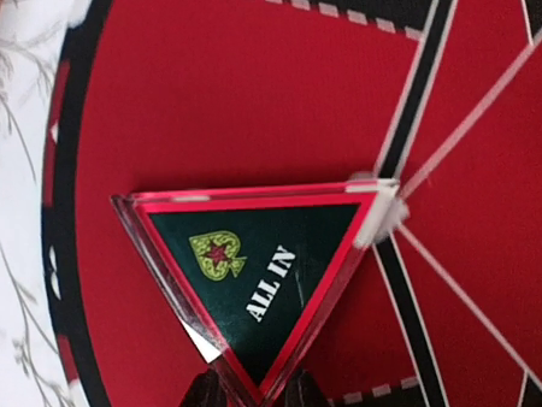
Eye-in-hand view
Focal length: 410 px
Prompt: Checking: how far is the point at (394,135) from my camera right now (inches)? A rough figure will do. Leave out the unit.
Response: 4

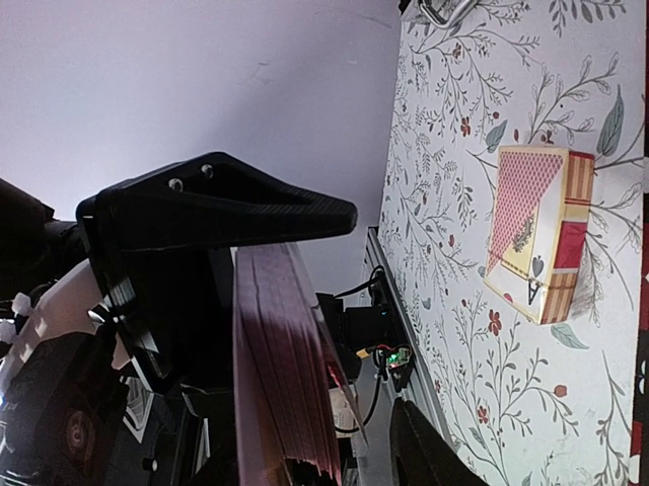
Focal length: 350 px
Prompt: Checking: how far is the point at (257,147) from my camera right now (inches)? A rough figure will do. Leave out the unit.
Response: 22

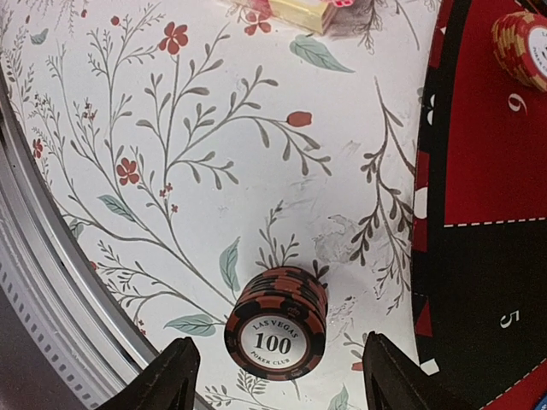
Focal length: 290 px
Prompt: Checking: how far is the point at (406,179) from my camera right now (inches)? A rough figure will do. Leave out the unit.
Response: 5

